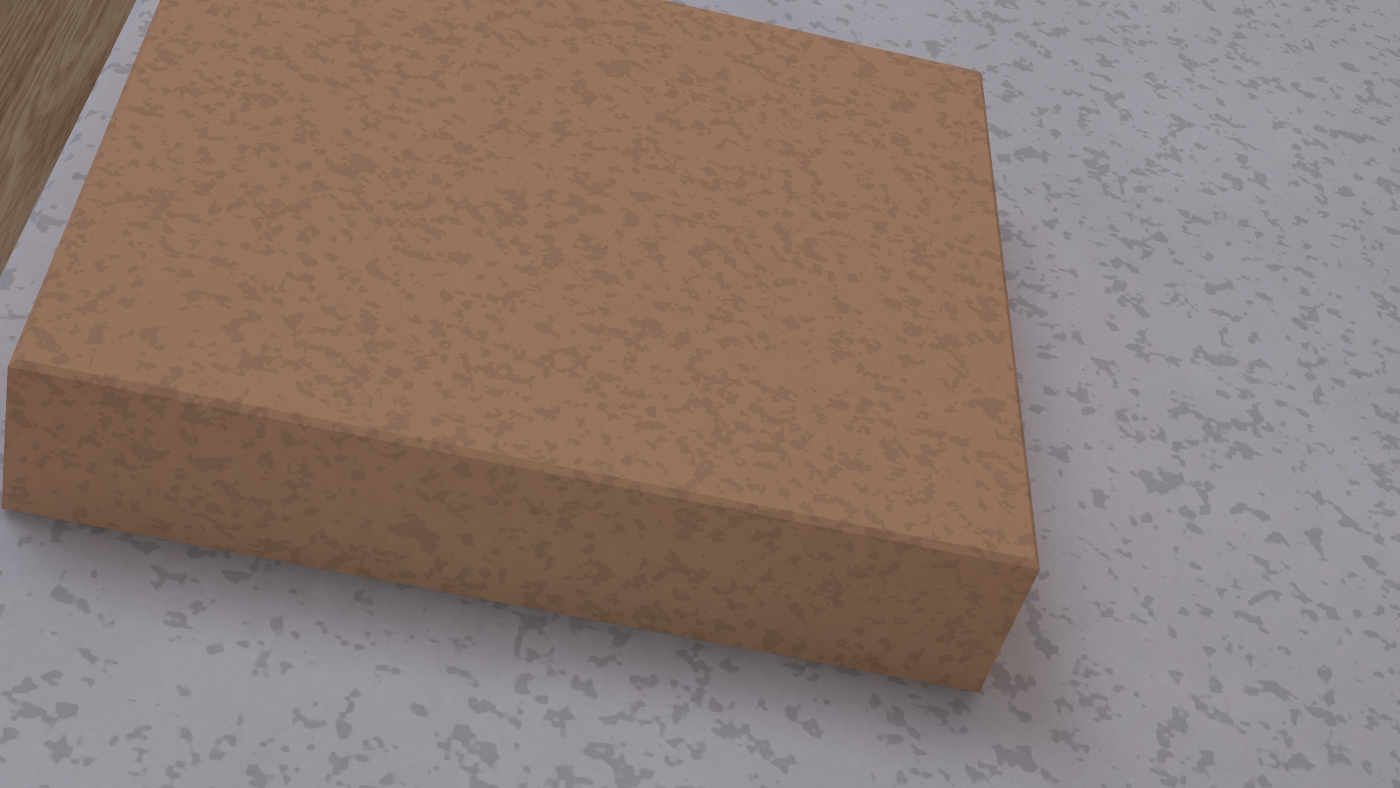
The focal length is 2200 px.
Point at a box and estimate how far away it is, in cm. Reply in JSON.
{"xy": [549, 322], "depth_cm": 29.1}
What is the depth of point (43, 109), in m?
1.456
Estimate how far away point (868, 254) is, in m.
0.319
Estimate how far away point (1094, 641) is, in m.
0.309
